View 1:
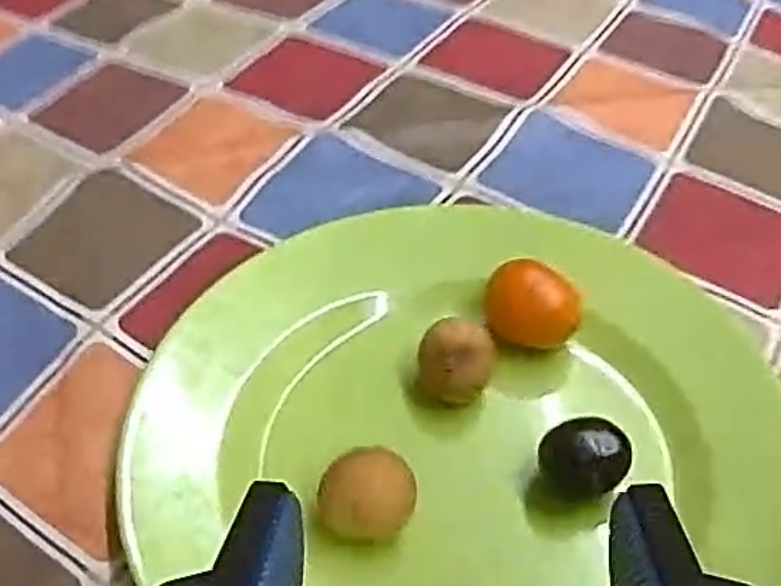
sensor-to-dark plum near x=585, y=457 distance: 25.9 centimetres
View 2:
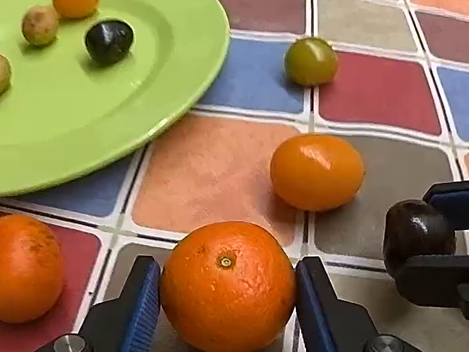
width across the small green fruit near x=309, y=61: 2.9 centimetres
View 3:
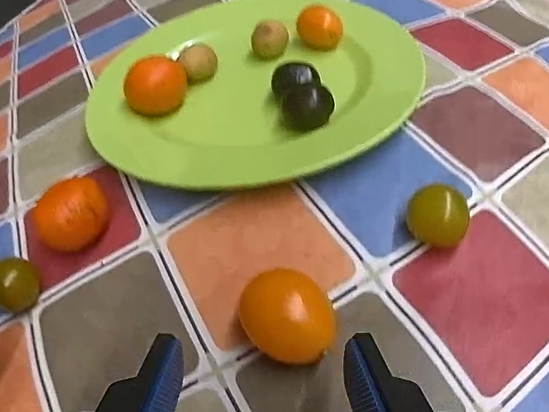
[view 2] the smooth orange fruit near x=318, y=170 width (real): 3.8 centimetres
